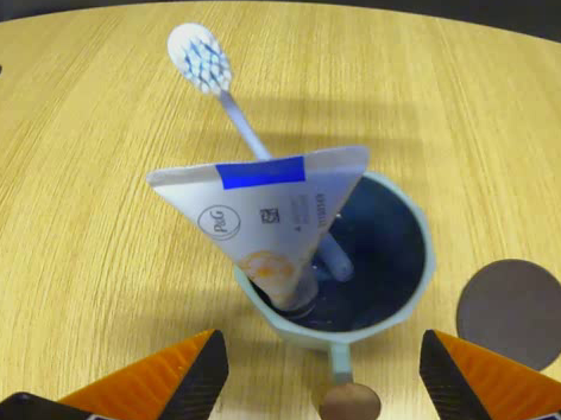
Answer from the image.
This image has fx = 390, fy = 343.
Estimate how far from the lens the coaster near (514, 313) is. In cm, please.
Approximately 20.4 cm.

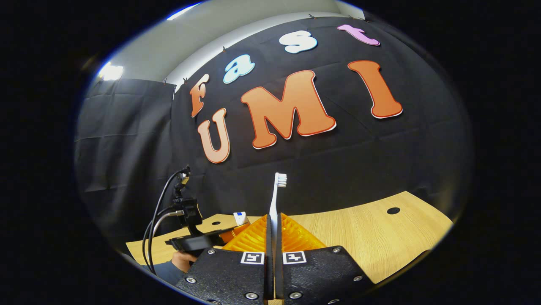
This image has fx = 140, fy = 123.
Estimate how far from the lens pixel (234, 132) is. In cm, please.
Approximately 64.5 cm.

